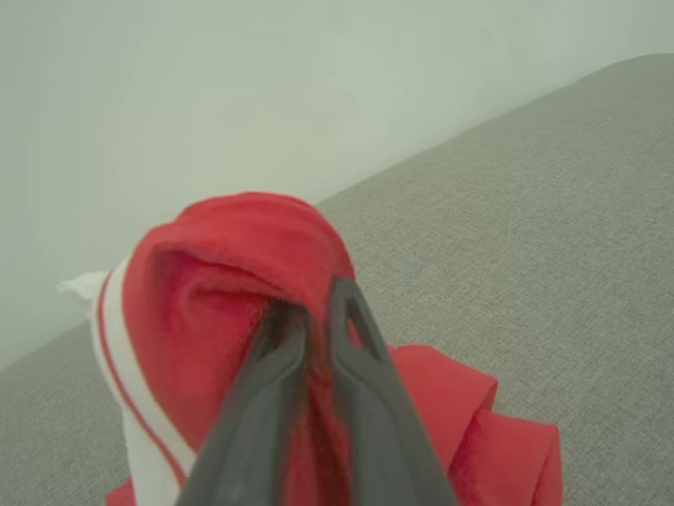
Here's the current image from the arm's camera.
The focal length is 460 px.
Q: From where this photo was taken, how far away is the surface at column 12, row 215 in millimetres? Digits only.
A: 363
Q: Along the camera's depth axis, how much farther is the surface at column 271, row 4 than the surface at column 475, row 350 in millimetres? Digits only.
A: 180
Q: Work out how far the surface at column 382, row 69 is from the camera's viewpoint. Measure in millimetres. Digits only.
A: 492
Q: Estimate the distance that separates the surface at column 537, row 245 and the surface at column 271, row 4. Measure in millimetres. Digits only.
A: 304
Q: How far does the surface at column 12, row 215 sit from the surface at column 95, row 24 in millimetres? Digits only.
A: 162
Q: Work out how far the surface at column 95, row 24 is from the camera's viewpoint. Measure in millimetres. Digits only.
A: 344
Q: Distance of the surface at column 537, row 245 from the lens in millimetres? Digits only.
A: 284
